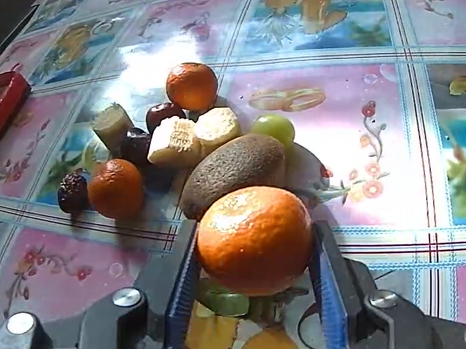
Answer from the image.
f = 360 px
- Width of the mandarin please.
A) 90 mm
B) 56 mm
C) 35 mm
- C
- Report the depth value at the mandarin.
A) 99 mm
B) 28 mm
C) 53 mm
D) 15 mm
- A
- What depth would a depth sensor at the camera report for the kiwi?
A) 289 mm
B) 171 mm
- B
